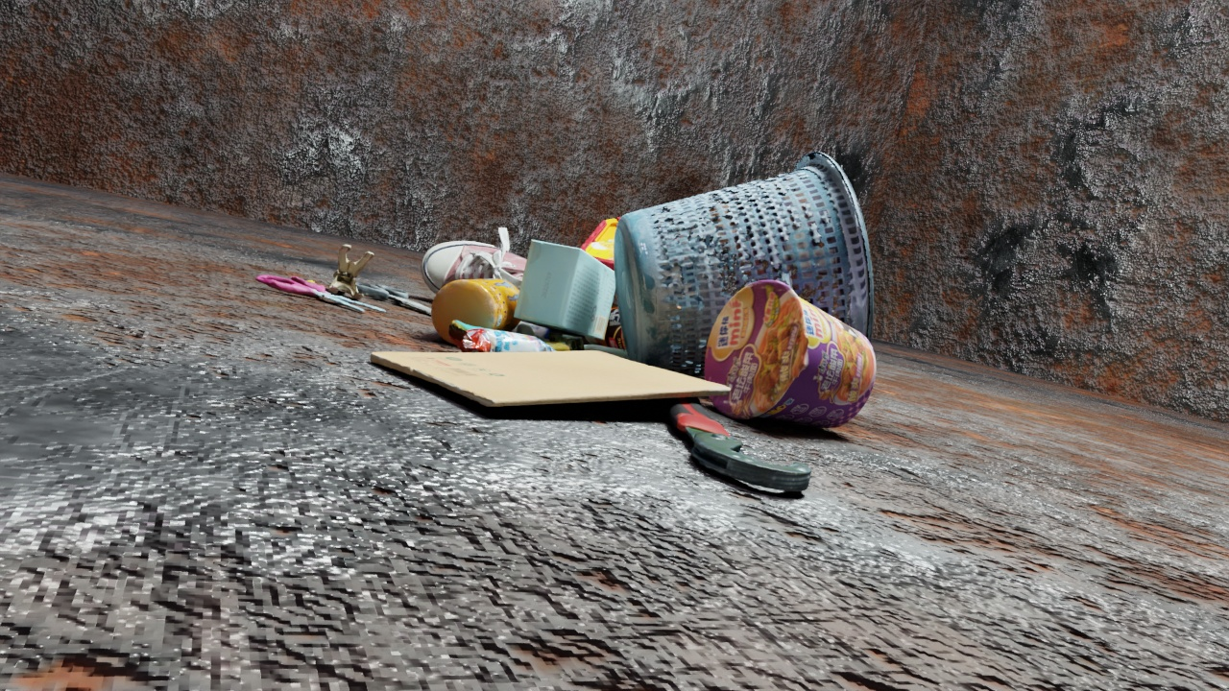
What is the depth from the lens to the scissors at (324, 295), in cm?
88.5
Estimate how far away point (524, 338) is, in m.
0.740
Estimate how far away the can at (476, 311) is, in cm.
82.2
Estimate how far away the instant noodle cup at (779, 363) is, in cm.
69.1
